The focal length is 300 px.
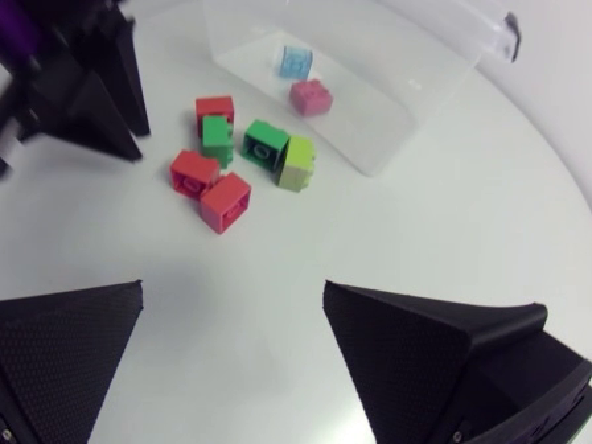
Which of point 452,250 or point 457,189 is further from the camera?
point 457,189

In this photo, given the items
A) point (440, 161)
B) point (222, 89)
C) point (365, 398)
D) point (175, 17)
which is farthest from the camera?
point (175, 17)

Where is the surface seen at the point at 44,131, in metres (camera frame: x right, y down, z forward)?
(-0.114, -0.042, 0.098)

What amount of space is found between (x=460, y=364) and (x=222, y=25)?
35.3cm

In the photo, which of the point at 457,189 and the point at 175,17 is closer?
the point at 457,189

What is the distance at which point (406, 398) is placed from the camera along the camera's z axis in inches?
2.33

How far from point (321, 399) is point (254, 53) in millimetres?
363

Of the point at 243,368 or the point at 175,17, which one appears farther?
the point at 175,17

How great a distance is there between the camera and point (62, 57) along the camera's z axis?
9.1cm

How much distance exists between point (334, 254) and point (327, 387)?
0.099 metres

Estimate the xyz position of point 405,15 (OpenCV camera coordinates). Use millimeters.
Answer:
(265, -440, 516)

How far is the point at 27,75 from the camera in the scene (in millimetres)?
79

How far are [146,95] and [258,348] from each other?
0.854 ft

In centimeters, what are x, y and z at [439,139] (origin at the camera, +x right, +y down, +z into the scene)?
(17.9, -9.6, 32.9)

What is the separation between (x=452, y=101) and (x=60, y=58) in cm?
46.7

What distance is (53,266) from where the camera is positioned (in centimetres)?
17.0

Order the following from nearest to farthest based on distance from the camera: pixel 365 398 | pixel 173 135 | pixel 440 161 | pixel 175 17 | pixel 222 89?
1. pixel 365 398
2. pixel 173 135
3. pixel 222 89
4. pixel 440 161
5. pixel 175 17

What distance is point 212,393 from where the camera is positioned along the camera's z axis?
16.6 centimetres

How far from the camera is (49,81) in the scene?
0.282 ft

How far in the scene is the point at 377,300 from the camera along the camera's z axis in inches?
3.04

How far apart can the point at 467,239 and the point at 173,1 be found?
53.7 centimetres

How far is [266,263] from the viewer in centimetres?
21.4

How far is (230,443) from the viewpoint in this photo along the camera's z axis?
153mm
